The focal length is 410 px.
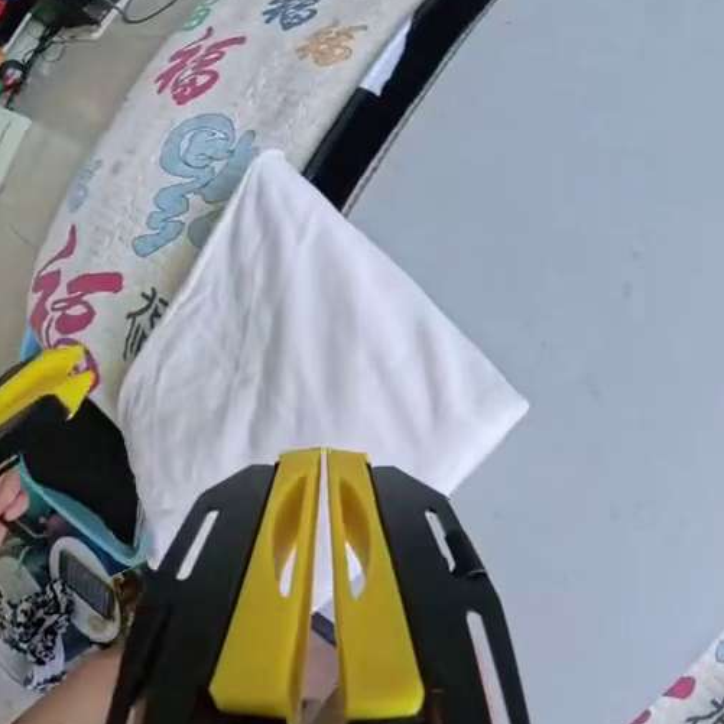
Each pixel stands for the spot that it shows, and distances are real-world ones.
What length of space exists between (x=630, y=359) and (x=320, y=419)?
0.25 m

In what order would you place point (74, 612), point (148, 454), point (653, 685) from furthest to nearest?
point (74, 612) > point (148, 454) > point (653, 685)

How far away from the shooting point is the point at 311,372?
349mm

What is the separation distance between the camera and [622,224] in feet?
0.94

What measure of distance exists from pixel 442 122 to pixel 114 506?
88.7cm

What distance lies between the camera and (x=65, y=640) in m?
0.69

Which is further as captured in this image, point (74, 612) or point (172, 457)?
point (74, 612)

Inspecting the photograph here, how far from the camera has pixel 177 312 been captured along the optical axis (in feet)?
1.35

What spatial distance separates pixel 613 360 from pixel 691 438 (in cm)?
8.8

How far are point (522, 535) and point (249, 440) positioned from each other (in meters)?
0.25

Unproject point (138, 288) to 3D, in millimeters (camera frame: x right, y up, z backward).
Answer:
(-256, 97, -437)

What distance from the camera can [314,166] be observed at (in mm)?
383

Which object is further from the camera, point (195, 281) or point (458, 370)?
point (195, 281)

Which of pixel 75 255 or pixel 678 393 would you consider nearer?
pixel 678 393

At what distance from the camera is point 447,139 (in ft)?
1.10

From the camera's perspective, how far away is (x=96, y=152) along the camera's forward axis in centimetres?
48.5

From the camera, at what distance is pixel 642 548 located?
255 millimetres

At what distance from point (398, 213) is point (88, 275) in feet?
1.27

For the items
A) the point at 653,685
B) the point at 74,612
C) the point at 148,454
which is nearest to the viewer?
the point at 653,685

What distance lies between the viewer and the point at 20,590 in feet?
2.27

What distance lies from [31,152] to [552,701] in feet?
8.34

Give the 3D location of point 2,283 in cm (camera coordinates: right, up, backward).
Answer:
(-162.4, 47.6, -145.3)

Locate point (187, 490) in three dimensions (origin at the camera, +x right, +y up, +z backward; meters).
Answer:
(-0.181, -0.126, -0.378)
